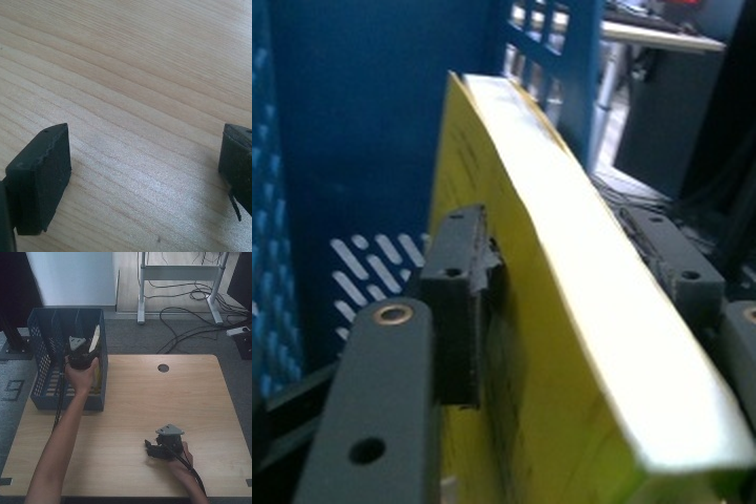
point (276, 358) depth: 0.14m
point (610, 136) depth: 2.17m
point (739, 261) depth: 1.54m
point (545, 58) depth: 0.13m
